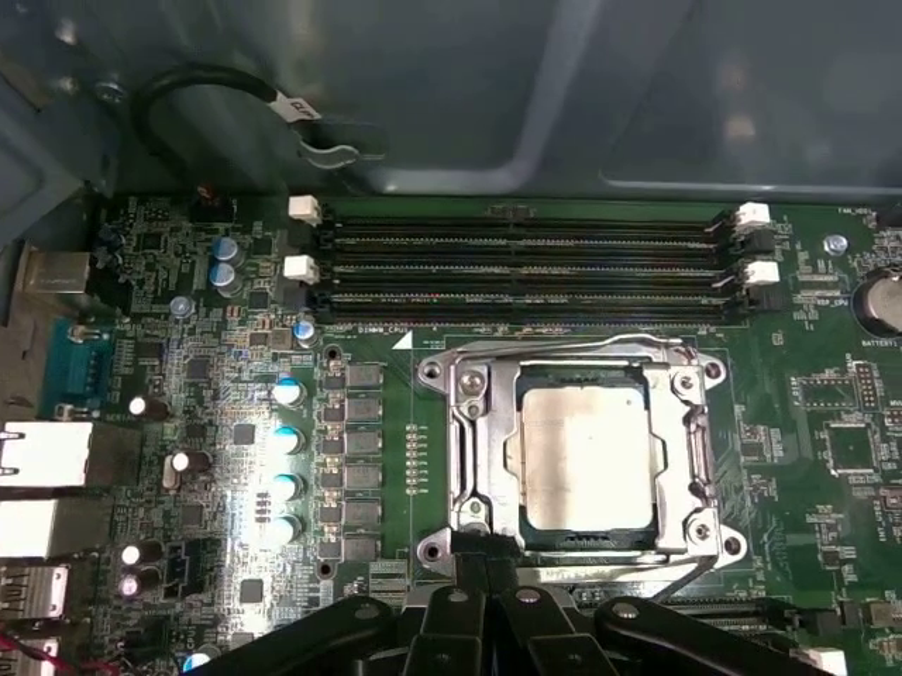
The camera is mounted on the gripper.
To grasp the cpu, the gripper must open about 1.8 inches.
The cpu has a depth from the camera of 6.8 inches.
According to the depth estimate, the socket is 6.9 inches from the camera.
